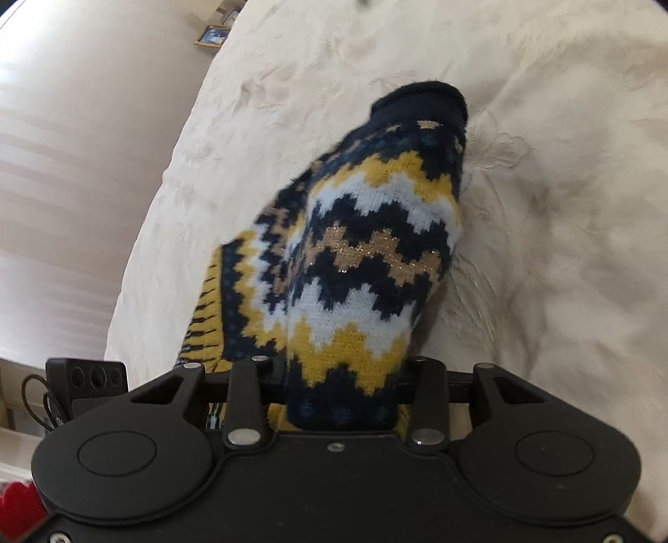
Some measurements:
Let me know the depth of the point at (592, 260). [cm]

about 10.6 cm

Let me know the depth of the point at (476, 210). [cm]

about 15.3 cm

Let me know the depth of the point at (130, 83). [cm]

about 108.1 cm

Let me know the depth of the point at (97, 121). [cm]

about 102.4 cm

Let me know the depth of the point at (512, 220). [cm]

about 13.9 cm

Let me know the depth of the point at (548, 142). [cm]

about 12.6 cm

